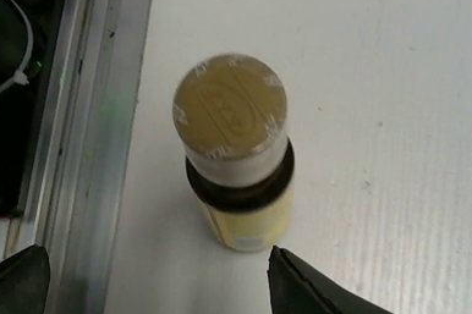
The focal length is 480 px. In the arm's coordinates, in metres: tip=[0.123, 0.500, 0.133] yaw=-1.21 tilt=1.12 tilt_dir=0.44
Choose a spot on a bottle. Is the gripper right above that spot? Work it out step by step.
Bottle: pixel (234, 157)
Going straight down, the gripper lands at: (198, 285)
Offset right in the image ≈ 0.026 m
Offset up in the image ≈ 0.020 m
Image right, in the arm's axes = (cos(yaw), sin(yaw)) = (cos(-1.21), sin(-1.21)) = (0.353, -0.936)
Image up, in the arm's axes = (-sin(yaw), cos(yaw)) = (0.936, 0.353)
Move = offset right * image right + offset up * image up = 0.026 * (0.353, -0.936) + 0.020 * (0.936, 0.353) = (0.028, -0.017) m
New position = tip + move = (0.123, 0.500) + (0.028, -0.017) = (0.151, 0.483) m
Distance to move = sqrt(0.028^2 + (-0.017)^2) = 0.033 m
Lined up (within 0.02 m)? 0.033 >= 0.02, so no
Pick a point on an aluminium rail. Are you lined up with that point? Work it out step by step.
Aluminium rail: pixel (86, 224)
Going straight down, the gripper lands at: (198, 285)
Offset right in the image ≈ -0.066 m
Offset up in the image ≈ 0.035 m
Image right, in the arm's axes = (cos(yaw), sin(yaw)) = (cos(-1.21), sin(-1.21)) = (0.353, -0.936)
Image up, in the arm's axes = (-sin(yaw), cos(yaw)) = (0.936, 0.353)
Move = offset right * image right + offset up * image up = -0.066 * (0.353, -0.936) + 0.035 * (0.936, 0.353) = (0.009, 0.074) m
New position = tip + move = (0.123, 0.500) + (0.009, 0.074) = (0.132, 0.574) m
Distance to move = sqrt(0.009^2 + 0.074^2) = 0.075 m
Lined up (within 0.02 m)? 0.075 >= 0.02, so no
